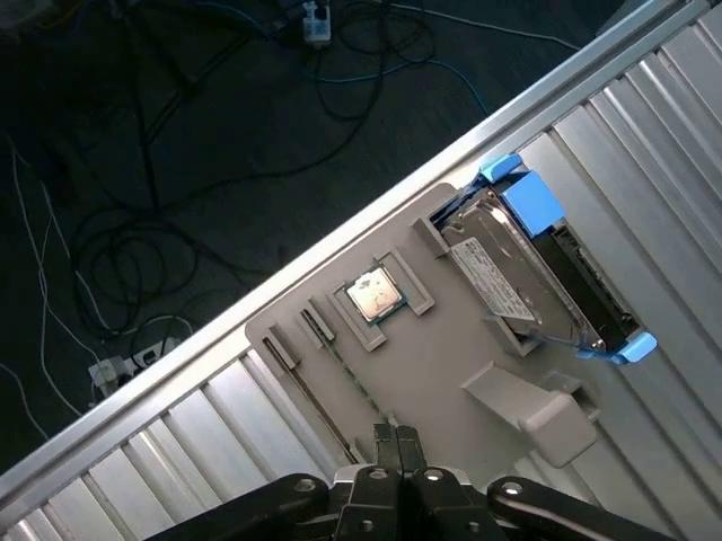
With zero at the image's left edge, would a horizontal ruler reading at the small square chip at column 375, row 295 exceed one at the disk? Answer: no
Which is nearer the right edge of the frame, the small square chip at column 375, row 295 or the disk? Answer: the disk
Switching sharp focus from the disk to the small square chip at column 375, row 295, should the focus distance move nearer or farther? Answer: farther
